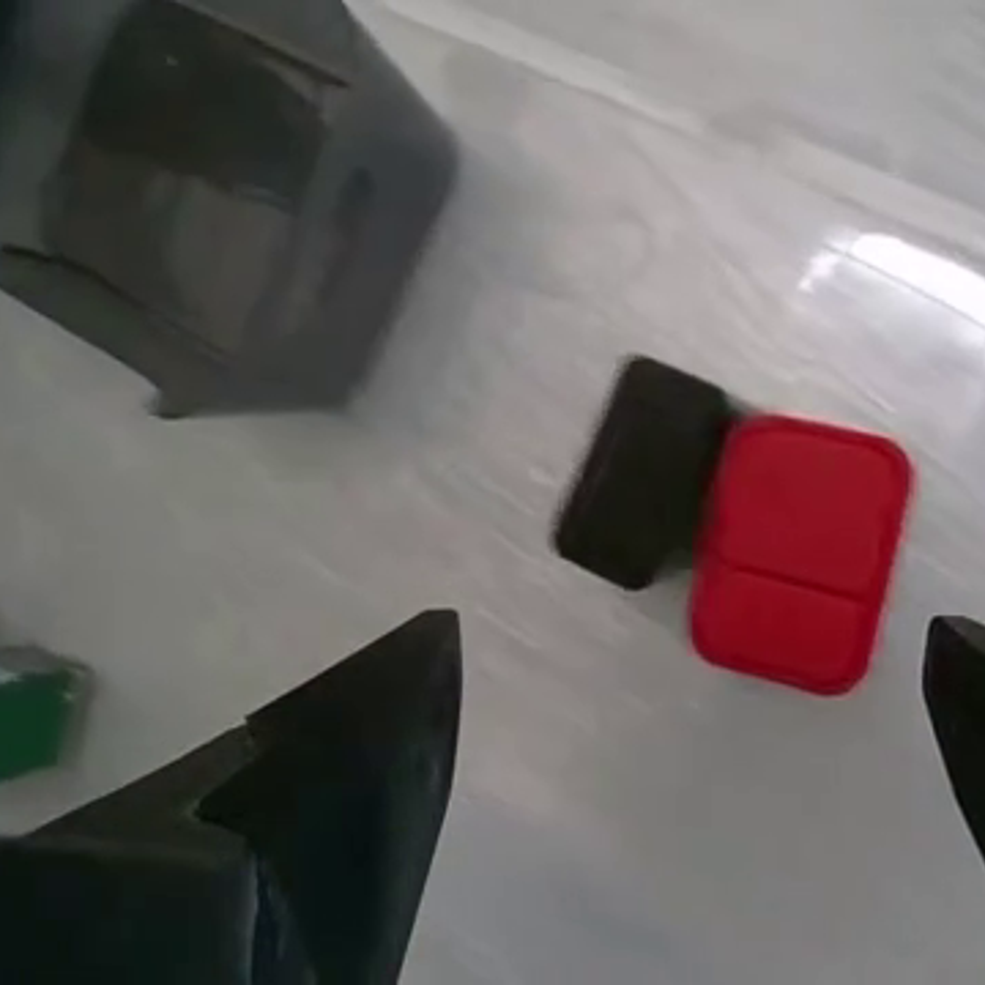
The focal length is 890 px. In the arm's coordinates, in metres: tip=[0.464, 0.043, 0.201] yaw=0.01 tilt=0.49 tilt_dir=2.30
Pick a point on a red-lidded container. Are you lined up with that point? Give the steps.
Red-lidded container: at (805, 551)
Going straight down, the gripper lands at: (821, 574)
Offset right in the image ≈ -0.004 m
Offset up in the image ≈ 0.006 m
Image right, in the arm's axes = (cos(yaw), sin(yaw)) = (cos(0.01), sin(0.01)) = (1.000, 0.010)
Image up, in the arm's axes = (-sin(yaw), cos(yaw)) = (-0.010, 1.000)
Move = offset right × image right + offset up × image up = -0.004 × (1.000, 0.010) + 0.006 × (-0.010, 1.000) = (-0.004, 0.006) m
Goal = tip + move = (0.464, 0.043) + (-0.004, 0.006) = (0.460, 0.049) m
Length of the move = √((-0.004)² + 0.006²) = 0.007 m
Lined up (within 0.02 m)? 0.007 < 0.02, so yes
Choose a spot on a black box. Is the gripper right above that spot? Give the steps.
Black box: at (641, 471)
Going straight down, the gripper lands at: (821, 574)
Offset right in the image ≈ -0.046 m
Offset up in the image ≈ 0.025 m
Image right, in the arm's axes = (cos(yaw), sin(yaw)) = (cos(0.01), sin(0.01)) = (1.000, 0.010)
Image up, in the arm's axes = (-sin(yaw), cos(yaw)) = (-0.010, 1.000)
Move = offset right × image right + offset up × image up = -0.046 × (1.000, 0.010) + 0.025 × (-0.010, 1.000) = (-0.046, 0.025) m
Goal = tip + move = (0.464, 0.043) + (-0.046, 0.025) = (0.418, 0.068) m
Length of the move = √((-0.046)² + 0.025²) = 0.052 m
Lined up (within 0.02 m)? 0.052 ≥ 0.02, so no
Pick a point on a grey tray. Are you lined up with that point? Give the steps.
Grey tray: at (198, 190)
Going straight down, the gripper lands at: (821, 574)
Offset right in the image ≈ -0.260 m
Offset up in the image ≈ 0.145 m
Image right, in the arm's axes = (cos(yaw), sin(yaw)) = (cos(0.01), sin(0.01)) = (1.000, 0.010)
Image up, in the arm's axes = (-sin(yaw), cos(yaw)) = (-0.010, 1.000)
Move = offset right × image right + offset up × image up = -0.260 × (1.000, 0.010) + 0.145 × (-0.010, 1.000) = (-0.261, 0.142) m
Goal = tip + move = (0.464, 0.043) + (-0.261, 0.142) = (0.203, 0.185) m
Length of the move = √((-0.261)² + 0.142²) = 0.297 m
Lined up (within 0.02 m)? 0.297 ≥ 0.02, so no
